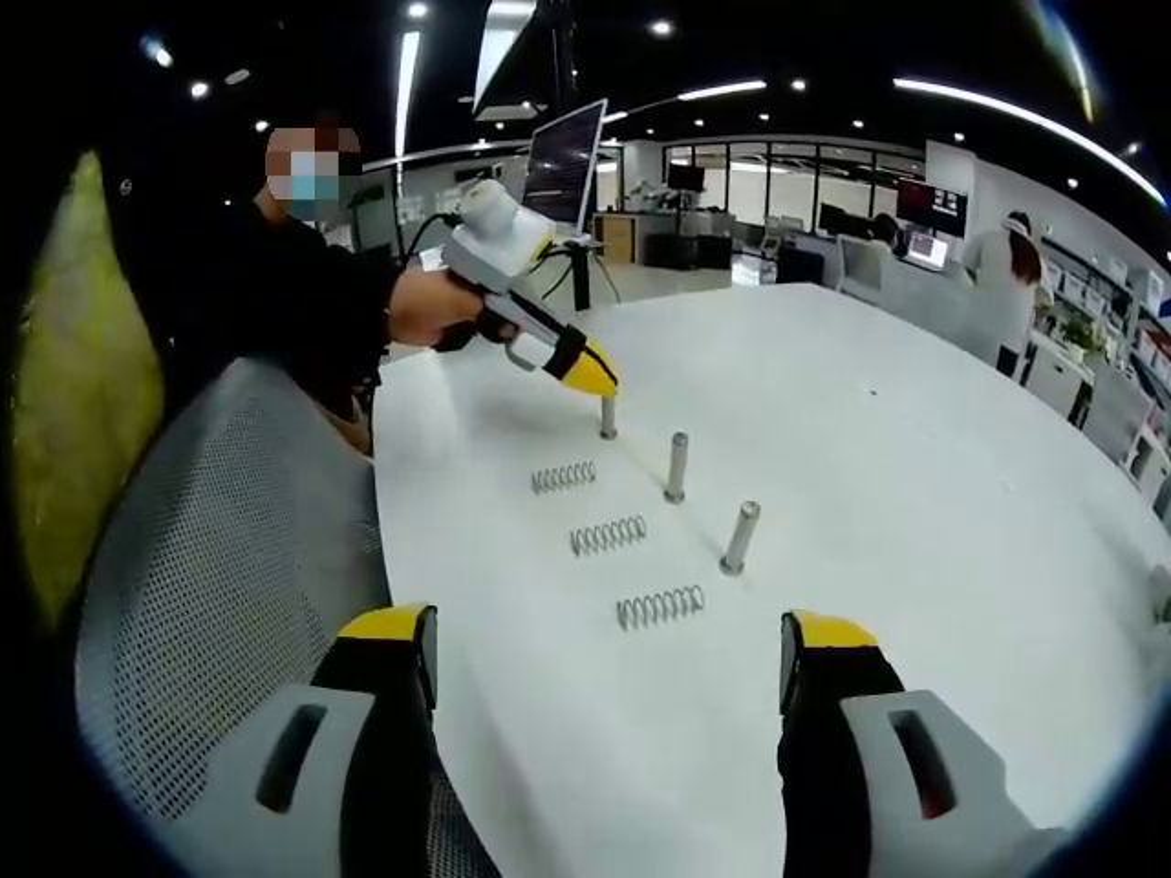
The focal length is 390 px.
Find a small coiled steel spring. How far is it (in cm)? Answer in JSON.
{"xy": [579, 474], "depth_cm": 32.6}
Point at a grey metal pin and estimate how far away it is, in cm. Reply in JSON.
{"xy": [751, 513], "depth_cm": 20.8}
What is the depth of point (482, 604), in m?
0.226
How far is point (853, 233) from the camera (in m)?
3.603
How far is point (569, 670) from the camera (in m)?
0.191
